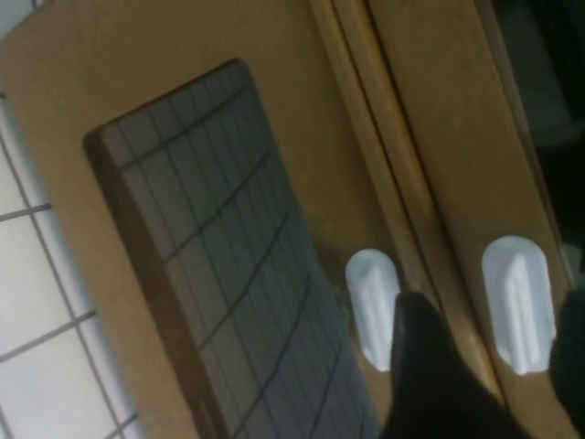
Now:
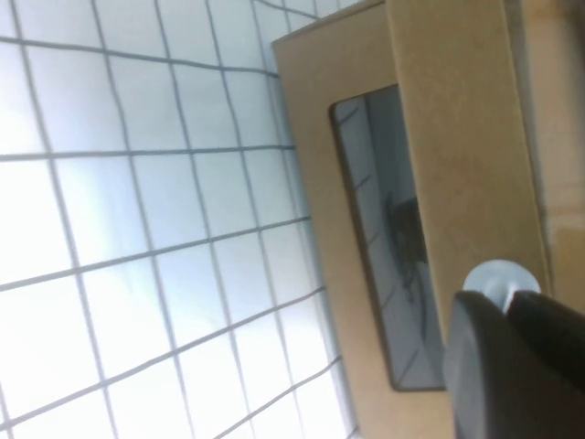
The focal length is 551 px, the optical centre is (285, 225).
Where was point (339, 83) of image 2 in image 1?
[81, 105]
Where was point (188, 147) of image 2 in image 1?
out of view
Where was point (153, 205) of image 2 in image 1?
out of view
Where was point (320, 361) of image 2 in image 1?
out of view
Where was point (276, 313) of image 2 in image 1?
out of view
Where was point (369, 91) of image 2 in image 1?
[124, 115]
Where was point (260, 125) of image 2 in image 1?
out of view
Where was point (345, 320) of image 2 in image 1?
out of view
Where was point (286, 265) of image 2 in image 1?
[57, 405]
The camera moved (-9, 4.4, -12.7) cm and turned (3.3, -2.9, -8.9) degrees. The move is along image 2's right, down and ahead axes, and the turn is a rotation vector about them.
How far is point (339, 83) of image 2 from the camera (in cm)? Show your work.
Match in image 1: (81, 105)
Lens distortion: small
With the camera's turn undone = (81, 105) rotated by (-3.3, 2.9, 8.9) degrees = (132, 112)
Disparity in x = 132 - 339 = -207 px
Pixels from centre = 132 - 285 = -153 px
Depth = (focal length * move right - pixels from centre * move ahead) / disparity = (551 * (-9) - (-153) * (-12.7)) / (-207) = (-4959 - 1943.1) / (-207) = -6902.1 / (-207) = 33.3 cm
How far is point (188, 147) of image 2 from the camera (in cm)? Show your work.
Match in image 1: out of view, so can't triangulate
Depth by eye ≈ 30.0 cm
